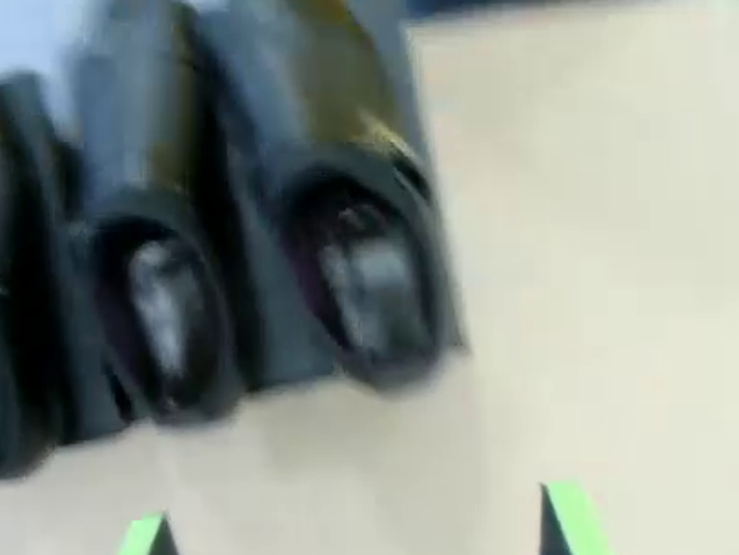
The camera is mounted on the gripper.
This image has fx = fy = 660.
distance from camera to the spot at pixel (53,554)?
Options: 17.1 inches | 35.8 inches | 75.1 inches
17.1 inches
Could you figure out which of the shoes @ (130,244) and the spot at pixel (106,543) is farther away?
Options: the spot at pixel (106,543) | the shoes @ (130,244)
the spot at pixel (106,543)
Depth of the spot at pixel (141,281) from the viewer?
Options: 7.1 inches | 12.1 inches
12.1 inches
